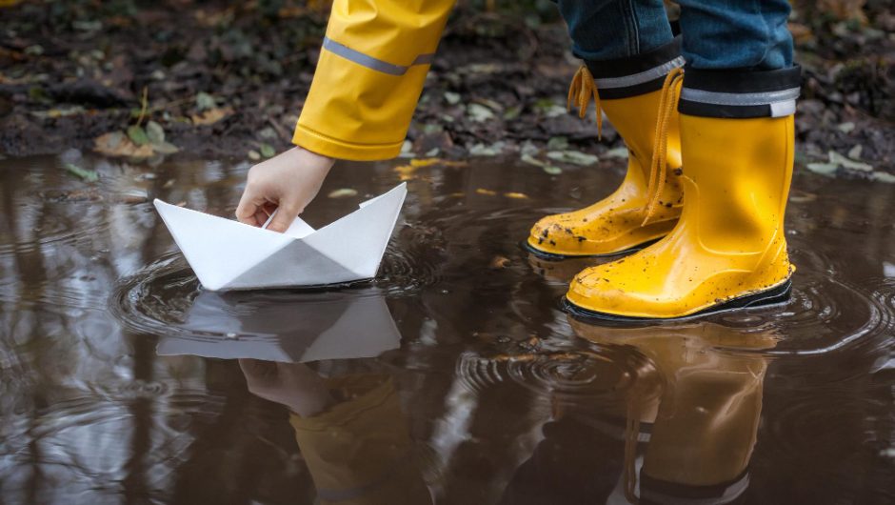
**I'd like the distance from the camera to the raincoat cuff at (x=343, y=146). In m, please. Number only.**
1.140

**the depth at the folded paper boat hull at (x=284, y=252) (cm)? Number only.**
121.2

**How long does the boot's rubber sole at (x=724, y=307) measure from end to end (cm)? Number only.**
20.3

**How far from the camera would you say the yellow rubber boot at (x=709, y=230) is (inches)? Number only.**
49.0

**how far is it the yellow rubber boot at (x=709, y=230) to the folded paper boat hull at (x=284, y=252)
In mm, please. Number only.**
384

